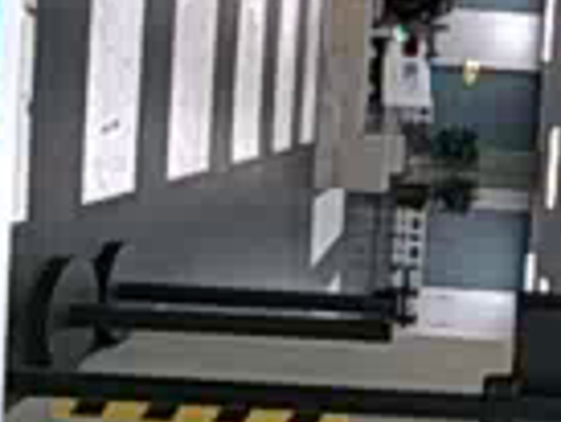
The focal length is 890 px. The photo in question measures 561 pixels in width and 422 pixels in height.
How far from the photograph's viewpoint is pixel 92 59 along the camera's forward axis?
253.4 cm

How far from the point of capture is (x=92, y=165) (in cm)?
262.2

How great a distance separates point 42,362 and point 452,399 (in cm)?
118.7

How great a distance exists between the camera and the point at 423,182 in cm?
1109.2

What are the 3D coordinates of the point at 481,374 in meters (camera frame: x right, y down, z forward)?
(0.554, 0.453, 2.417)

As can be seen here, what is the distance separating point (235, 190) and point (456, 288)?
7.862 m

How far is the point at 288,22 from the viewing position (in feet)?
16.495

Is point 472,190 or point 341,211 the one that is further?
point 472,190

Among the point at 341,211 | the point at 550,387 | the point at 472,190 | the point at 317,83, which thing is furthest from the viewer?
the point at 472,190

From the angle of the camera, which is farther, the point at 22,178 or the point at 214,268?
the point at 214,268

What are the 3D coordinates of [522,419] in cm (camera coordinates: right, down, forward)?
(42.3, 36.8, 152.8)

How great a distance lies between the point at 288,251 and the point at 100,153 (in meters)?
2.963

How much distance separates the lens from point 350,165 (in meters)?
6.745

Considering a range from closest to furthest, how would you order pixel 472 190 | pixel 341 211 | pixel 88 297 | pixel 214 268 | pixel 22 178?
pixel 22 178
pixel 88 297
pixel 214 268
pixel 341 211
pixel 472 190

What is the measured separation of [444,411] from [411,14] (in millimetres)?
7659

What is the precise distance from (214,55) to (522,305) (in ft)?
7.508

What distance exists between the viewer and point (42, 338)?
2359mm

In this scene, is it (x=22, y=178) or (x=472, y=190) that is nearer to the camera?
(x=22, y=178)

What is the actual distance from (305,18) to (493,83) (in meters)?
6.035

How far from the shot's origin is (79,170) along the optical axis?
2.547 m

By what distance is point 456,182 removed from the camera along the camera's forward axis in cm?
1119.0

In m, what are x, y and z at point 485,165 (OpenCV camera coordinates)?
(2.631, -0.572, 11.147)

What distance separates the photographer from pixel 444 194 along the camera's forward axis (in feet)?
36.906
